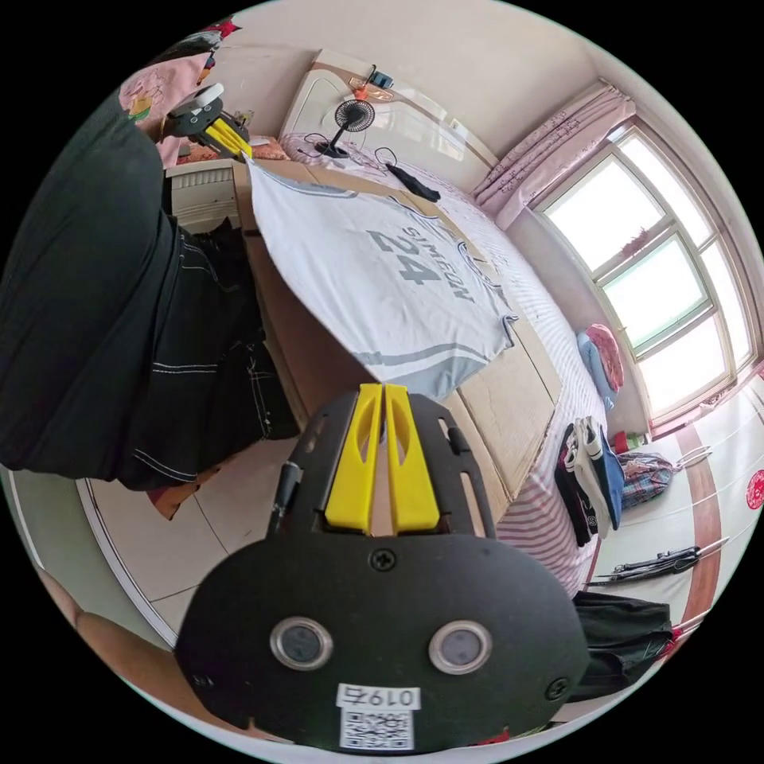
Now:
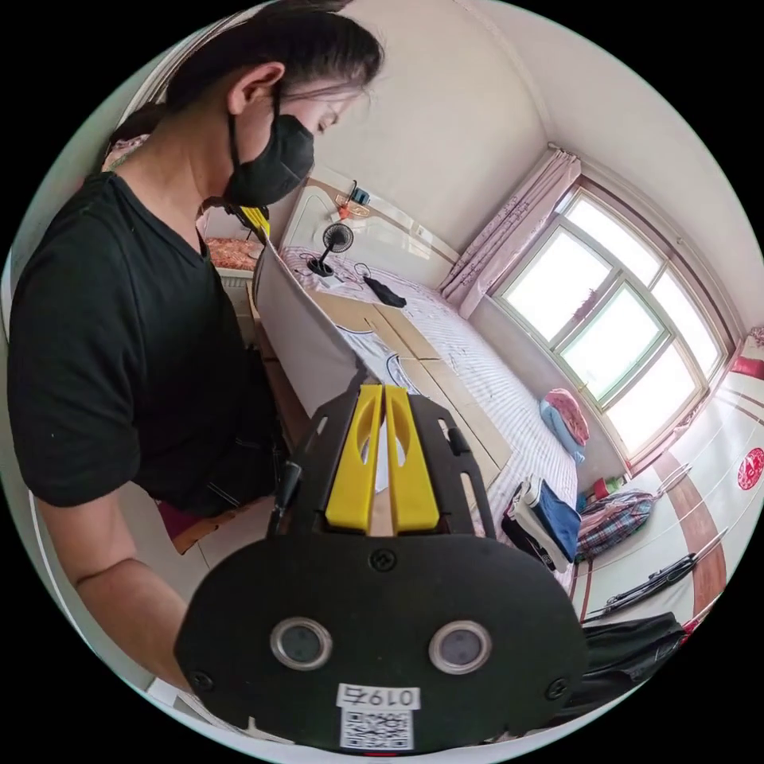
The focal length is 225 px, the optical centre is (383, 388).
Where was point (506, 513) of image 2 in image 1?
[562, 461]
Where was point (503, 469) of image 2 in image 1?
[556, 406]
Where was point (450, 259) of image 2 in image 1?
[487, 162]
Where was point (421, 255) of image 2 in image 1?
[453, 155]
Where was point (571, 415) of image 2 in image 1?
[609, 357]
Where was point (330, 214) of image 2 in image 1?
[343, 97]
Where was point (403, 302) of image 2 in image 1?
[436, 196]
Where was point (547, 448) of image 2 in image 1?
[586, 387]
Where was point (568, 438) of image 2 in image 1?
[603, 381]
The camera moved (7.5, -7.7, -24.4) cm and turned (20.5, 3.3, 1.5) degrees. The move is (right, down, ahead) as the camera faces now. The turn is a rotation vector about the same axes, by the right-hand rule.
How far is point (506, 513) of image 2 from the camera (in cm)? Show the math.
Match in image 1: (562, 461)
Lens distortion: too large to triangulate
Depth by eye: about 73.0 cm
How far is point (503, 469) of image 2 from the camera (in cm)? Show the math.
Match in image 1: (556, 406)
Lens distortion: too large to triangulate
Depth by eye: about 96.2 cm
